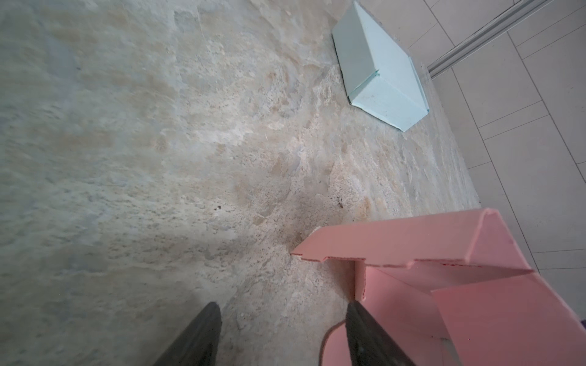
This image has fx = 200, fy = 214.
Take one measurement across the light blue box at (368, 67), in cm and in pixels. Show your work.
Physical size ~ 18.0 cm
Opposite edges: (333, 30), (418, 120)
Size in pixels = sqrt((418 - 333)**2 + (120 - 30)**2) = 124 px
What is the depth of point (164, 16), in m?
0.14
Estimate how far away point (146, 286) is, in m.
0.09
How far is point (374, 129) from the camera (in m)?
0.28
